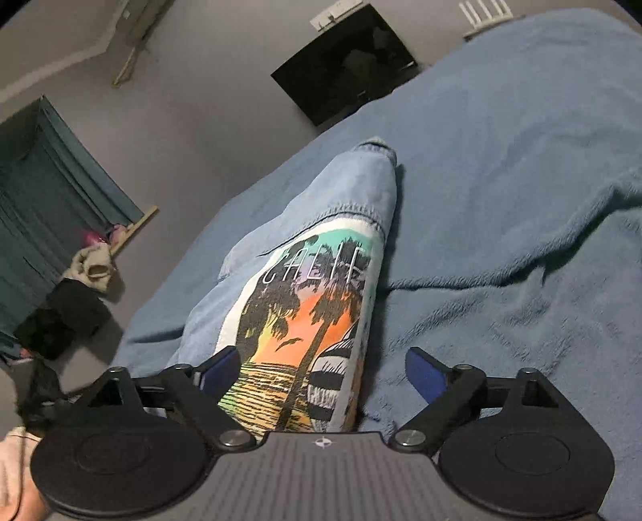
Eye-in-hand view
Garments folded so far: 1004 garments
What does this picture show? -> A gripper faces a folded light-blue denim garment with a colorful tropical print, lying on a blue blanket in a room.
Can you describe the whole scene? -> A tilted view shows a bed covered with a fuzzy blue blanket, with a folded denim item printed with palm trees and an orange sky lying on it. A black gripper with dark blue pads spans the bottom of the view. Behind the bed are a dark screen on a grey wall and a blue-grey curtain on the left.
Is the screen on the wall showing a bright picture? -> No, it is dark.
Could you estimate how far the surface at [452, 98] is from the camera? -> 0.48 meters
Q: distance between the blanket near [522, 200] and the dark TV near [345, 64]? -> 1.65 meters
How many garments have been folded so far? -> So far, 1004 garments have been folded.
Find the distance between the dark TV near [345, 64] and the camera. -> 1.40 meters
